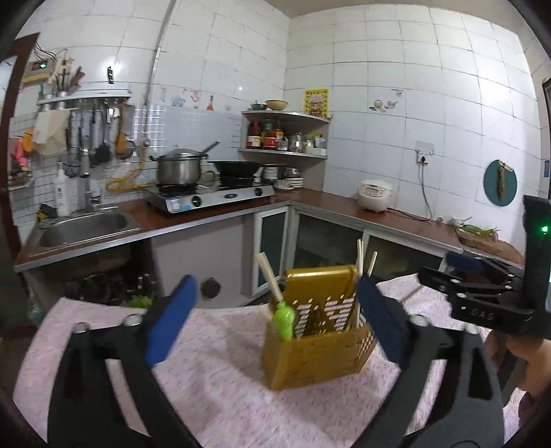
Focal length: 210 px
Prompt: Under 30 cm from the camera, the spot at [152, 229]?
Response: No.

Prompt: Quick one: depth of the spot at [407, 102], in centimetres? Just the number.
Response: 123

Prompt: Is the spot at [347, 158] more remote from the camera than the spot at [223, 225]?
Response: Yes.

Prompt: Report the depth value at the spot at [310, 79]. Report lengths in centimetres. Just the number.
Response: 170

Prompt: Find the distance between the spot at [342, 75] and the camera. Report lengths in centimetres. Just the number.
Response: 150

